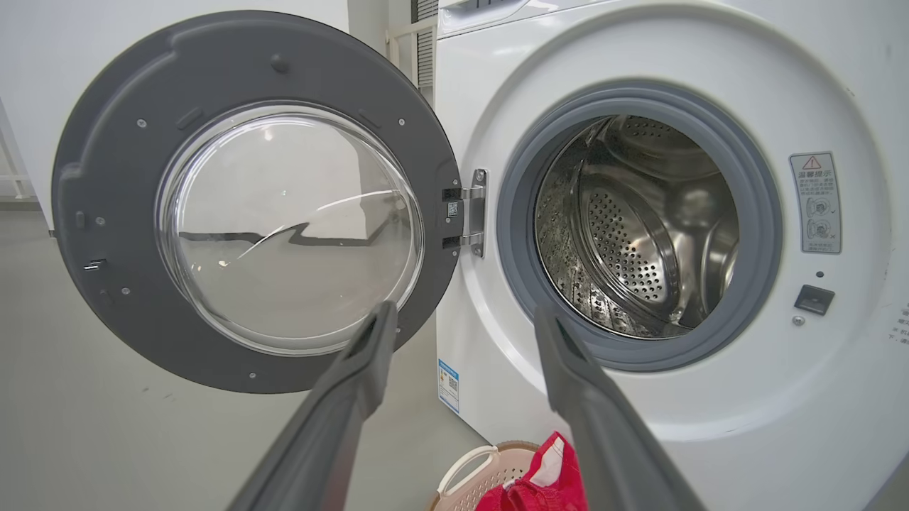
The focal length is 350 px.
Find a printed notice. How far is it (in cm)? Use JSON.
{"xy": [812, 165], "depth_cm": 28.9}
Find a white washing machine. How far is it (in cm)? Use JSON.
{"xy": [655, 182], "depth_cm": 73.8}
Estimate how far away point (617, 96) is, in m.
0.396
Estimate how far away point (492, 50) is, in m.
0.486
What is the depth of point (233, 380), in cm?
48.8
